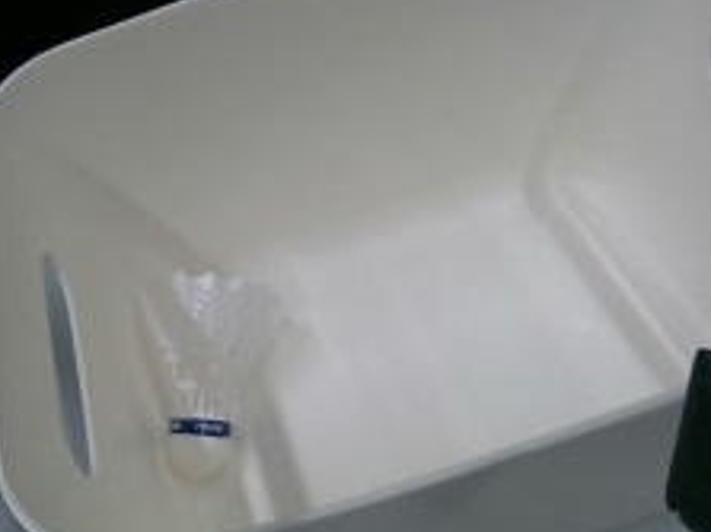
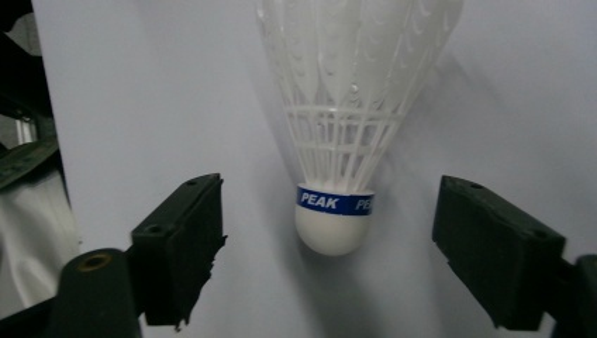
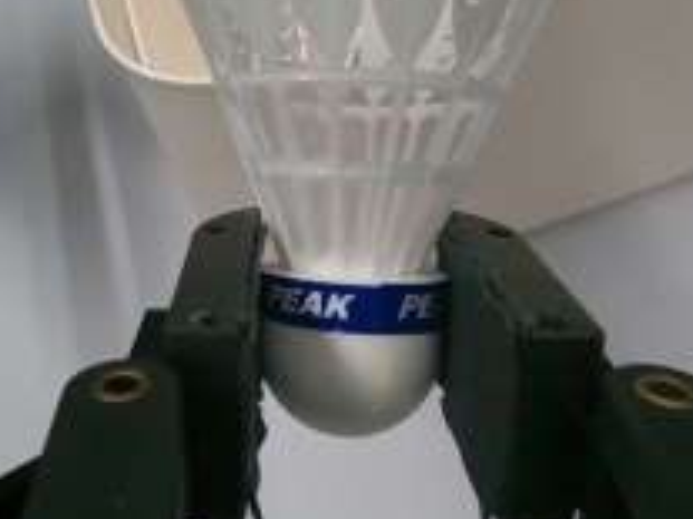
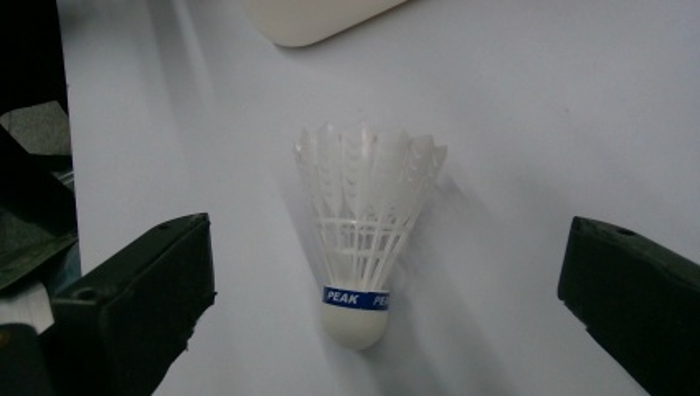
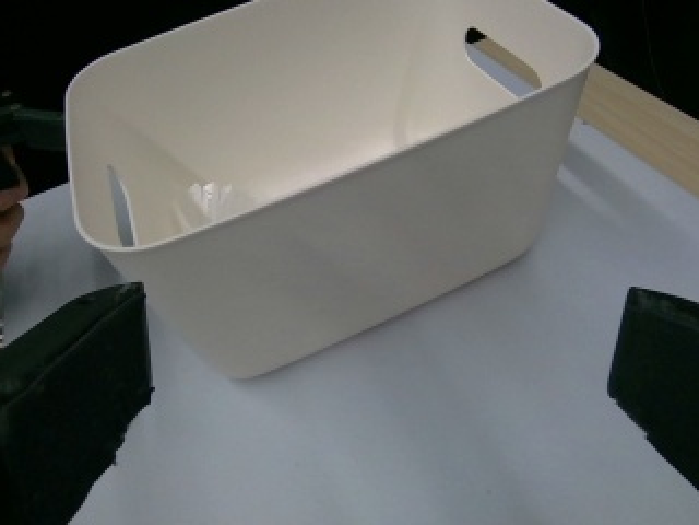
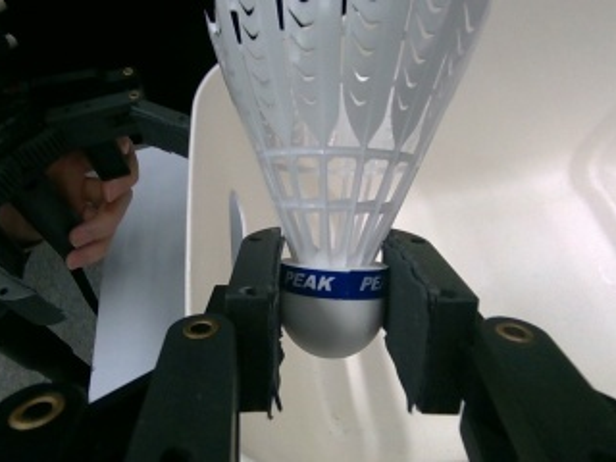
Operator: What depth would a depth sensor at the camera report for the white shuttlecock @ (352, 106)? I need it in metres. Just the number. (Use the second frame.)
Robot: 0.086
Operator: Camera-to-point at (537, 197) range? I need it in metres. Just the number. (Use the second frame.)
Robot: 0.101
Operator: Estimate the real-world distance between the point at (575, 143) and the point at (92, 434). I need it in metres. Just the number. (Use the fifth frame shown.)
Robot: 0.409
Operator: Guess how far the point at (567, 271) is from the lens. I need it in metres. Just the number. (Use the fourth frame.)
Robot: 0.082
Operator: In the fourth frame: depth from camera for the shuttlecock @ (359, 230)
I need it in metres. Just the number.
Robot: 0.130
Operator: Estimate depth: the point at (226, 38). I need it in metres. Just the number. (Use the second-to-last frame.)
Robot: 0.315
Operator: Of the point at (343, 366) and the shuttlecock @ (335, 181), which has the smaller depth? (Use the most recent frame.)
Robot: shuttlecock @ (335, 181)
